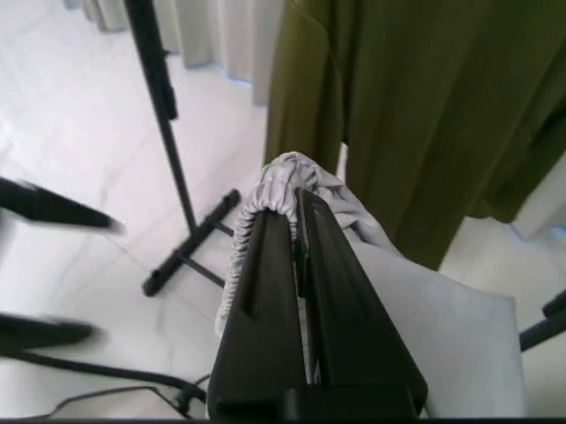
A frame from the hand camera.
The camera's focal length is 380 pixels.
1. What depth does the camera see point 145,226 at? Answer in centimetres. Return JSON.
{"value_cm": 112.8}
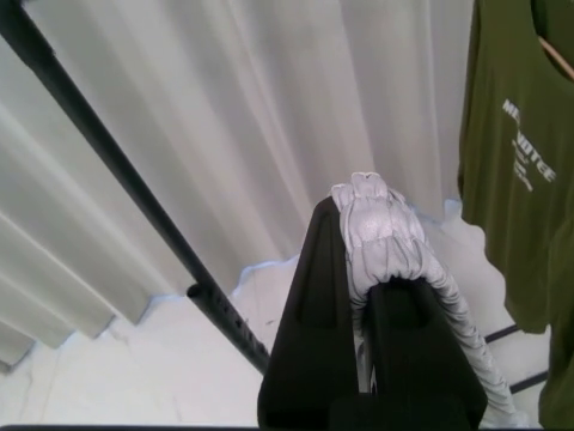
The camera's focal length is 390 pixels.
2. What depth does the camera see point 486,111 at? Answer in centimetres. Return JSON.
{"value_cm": 60.2}
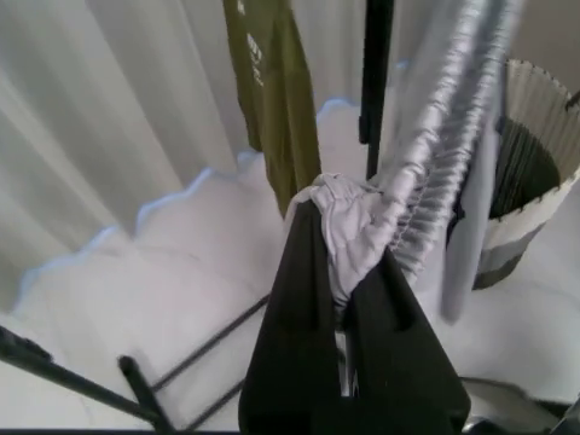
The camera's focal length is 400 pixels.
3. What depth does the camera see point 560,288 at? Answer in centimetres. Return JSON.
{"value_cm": 107.0}
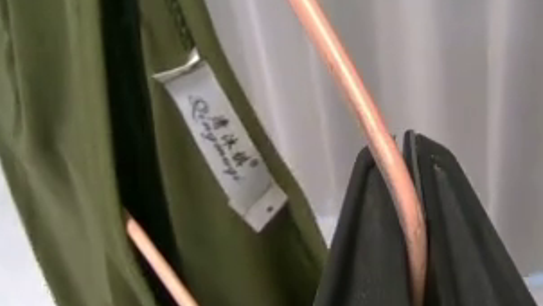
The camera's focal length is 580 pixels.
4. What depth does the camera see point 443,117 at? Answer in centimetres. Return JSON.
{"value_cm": 127.7}
